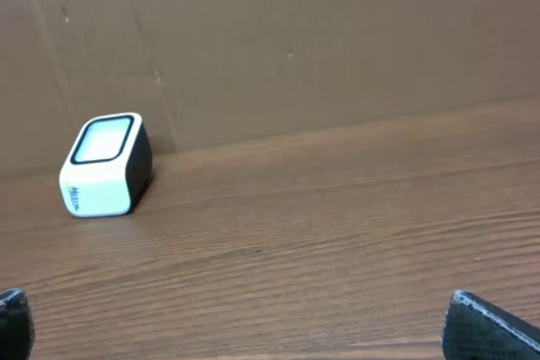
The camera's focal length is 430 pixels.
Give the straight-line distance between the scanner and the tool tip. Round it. Approx. 44 centimetres.
